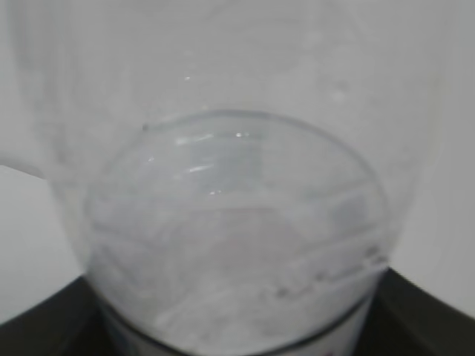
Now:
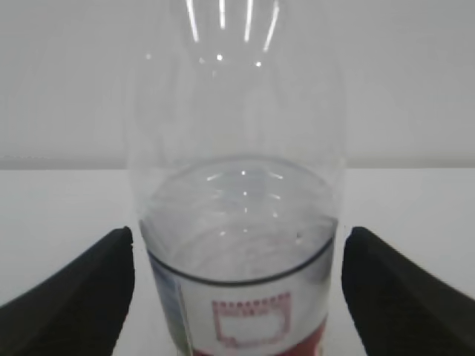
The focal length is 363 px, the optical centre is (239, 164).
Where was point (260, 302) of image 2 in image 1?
out of view
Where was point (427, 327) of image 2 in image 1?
on the gripper
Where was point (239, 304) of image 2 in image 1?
out of view
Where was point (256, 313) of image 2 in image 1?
out of view
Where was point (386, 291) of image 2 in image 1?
on the gripper
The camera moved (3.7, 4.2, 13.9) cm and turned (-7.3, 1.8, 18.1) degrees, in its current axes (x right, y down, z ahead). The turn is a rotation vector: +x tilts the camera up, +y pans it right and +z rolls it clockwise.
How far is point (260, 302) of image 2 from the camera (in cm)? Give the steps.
Same point in image 1: out of view, so can't triangulate
Estimated depth ≈ 8.9 cm
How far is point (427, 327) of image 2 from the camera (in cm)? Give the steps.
Same point in image 1: it moves with the camera, so can't triangulate
Estimated depth ≈ 7.0 cm
